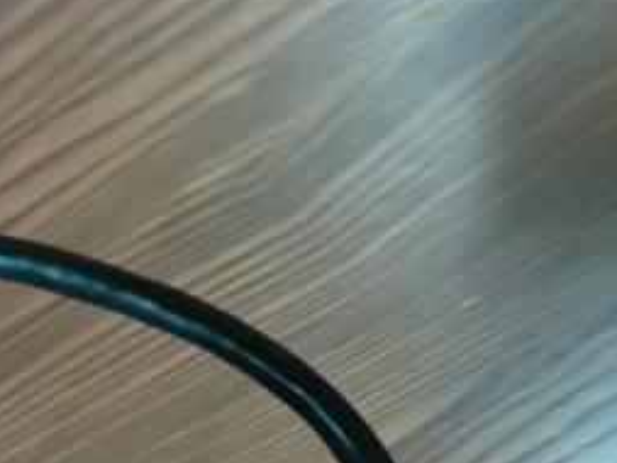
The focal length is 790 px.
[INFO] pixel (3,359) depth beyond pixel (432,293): 5.1 centimetres
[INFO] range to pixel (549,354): 22.6 centimetres
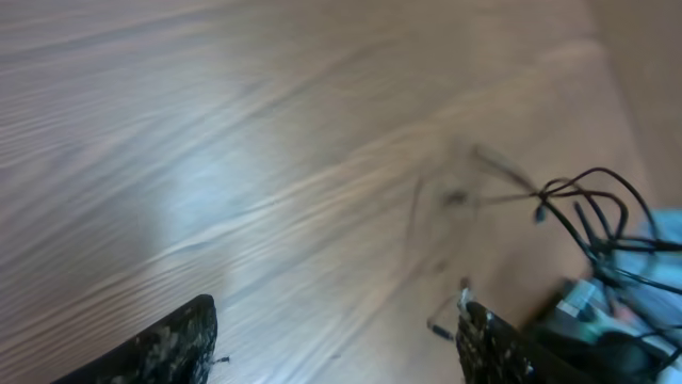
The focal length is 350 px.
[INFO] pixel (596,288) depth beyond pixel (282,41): 23.7 centimetres
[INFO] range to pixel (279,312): 37.9 centimetres
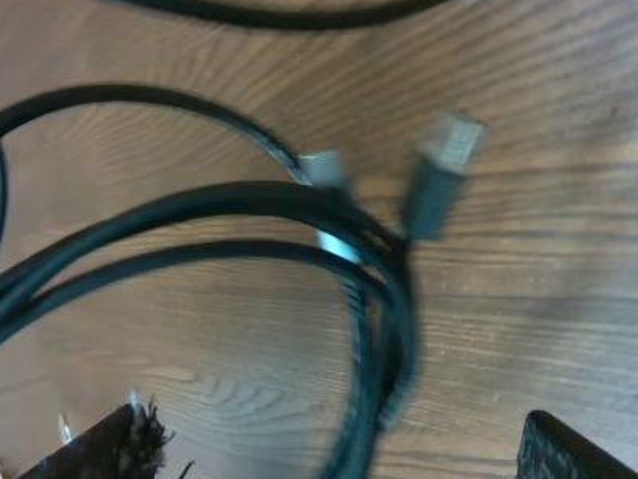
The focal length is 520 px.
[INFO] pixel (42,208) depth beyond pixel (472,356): 44.5 centimetres
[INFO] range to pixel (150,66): 46.5 centimetres
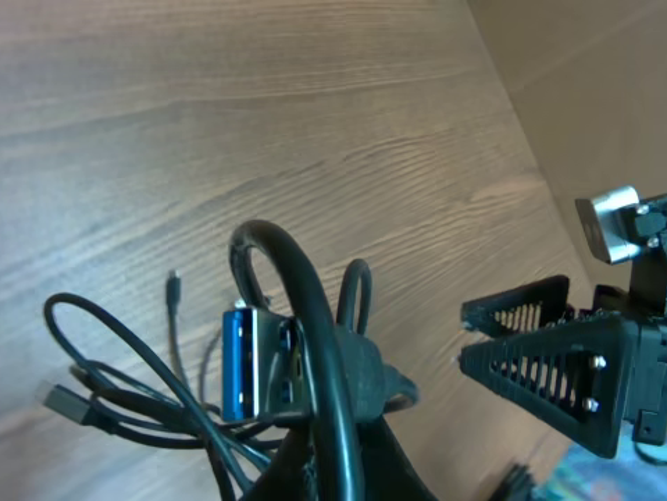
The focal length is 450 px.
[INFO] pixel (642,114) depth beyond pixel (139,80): 25.0 centimetres
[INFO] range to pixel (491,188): 76.0 centimetres
